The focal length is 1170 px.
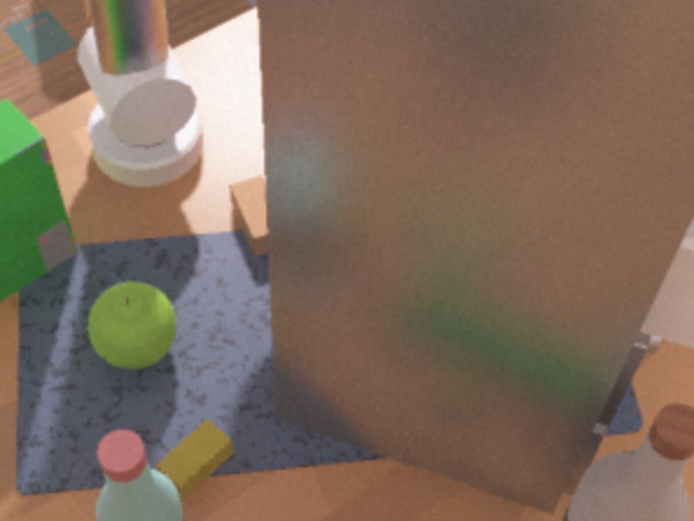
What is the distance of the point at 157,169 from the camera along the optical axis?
1.143 metres

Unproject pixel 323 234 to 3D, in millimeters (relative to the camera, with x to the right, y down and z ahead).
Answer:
(-16, -17, 772)

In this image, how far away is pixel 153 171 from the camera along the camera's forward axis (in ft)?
3.753

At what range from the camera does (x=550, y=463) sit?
2.982ft

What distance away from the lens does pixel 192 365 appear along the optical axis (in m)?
1.048

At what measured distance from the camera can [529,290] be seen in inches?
29.17

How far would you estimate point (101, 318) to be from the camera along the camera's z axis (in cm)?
99.8

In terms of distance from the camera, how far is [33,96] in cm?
241.2

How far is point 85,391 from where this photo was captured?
1030 mm

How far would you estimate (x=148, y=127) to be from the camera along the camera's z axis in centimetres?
110.5
